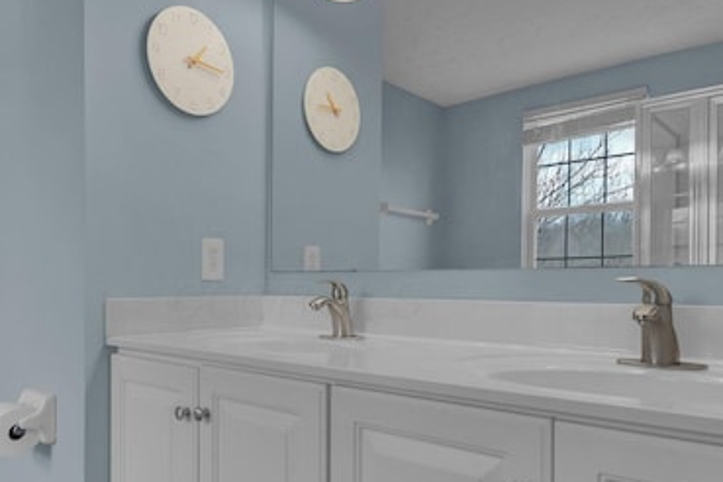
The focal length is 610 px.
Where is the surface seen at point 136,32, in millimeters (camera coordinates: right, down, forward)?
(-592, -540, 1598)

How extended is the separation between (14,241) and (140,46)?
2.22ft

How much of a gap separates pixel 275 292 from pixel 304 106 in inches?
22.5

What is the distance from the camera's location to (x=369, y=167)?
5.76ft

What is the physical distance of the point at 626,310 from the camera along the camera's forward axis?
125cm

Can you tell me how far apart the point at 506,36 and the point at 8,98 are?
4.65ft

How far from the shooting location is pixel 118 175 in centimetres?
152

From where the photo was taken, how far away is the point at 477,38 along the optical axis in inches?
61.7

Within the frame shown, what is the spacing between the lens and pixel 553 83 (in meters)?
1.43

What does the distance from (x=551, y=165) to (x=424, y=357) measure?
1.75 ft

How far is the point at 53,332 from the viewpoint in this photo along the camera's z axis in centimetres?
151

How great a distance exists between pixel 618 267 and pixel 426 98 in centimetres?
64

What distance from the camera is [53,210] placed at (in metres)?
1.55

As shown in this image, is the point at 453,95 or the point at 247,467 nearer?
the point at 247,467

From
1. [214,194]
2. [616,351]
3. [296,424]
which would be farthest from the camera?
[214,194]

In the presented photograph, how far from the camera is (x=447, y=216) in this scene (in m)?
1.55

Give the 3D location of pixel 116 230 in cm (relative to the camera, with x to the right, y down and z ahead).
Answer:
(-62, -3, 150)

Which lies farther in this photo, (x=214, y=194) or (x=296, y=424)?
(x=214, y=194)

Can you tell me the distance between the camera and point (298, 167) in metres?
1.89

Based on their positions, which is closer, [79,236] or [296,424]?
[296,424]

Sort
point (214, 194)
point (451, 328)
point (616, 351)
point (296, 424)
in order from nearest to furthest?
point (296, 424) → point (616, 351) → point (451, 328) → point (214, 194)

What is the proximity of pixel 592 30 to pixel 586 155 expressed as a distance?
0.85ft

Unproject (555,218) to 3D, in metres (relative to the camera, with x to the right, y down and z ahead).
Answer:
(0.41, -0.04, 1.40)
